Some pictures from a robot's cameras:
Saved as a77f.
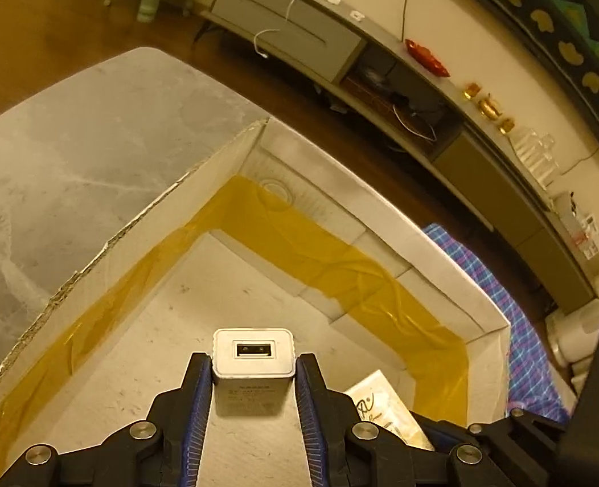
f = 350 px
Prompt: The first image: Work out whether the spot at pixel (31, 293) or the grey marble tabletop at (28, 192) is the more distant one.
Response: the grey marble tabletop at (28, 192)

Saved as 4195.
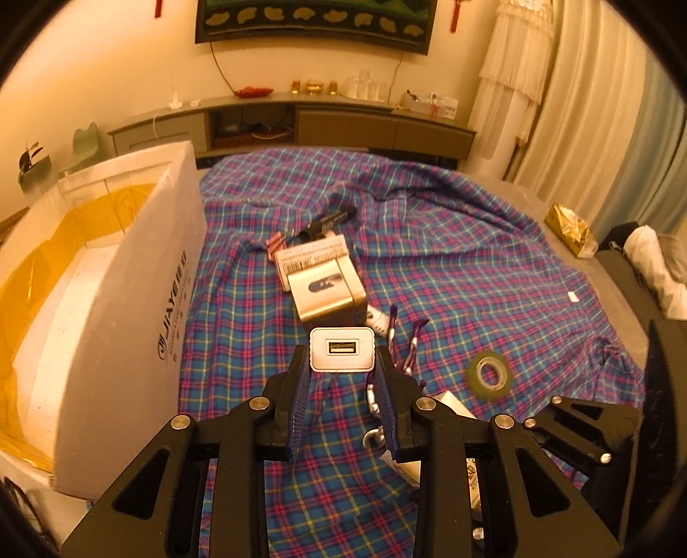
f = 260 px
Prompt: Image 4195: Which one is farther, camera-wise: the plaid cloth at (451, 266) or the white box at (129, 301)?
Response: the plaid cloth

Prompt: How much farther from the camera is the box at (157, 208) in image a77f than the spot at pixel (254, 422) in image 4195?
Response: 58 mm

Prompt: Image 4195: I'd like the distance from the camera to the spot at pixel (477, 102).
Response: 1333 mm

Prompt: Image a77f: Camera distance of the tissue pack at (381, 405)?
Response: 162 mm

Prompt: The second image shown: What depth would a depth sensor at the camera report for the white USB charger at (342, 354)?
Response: 114 mm

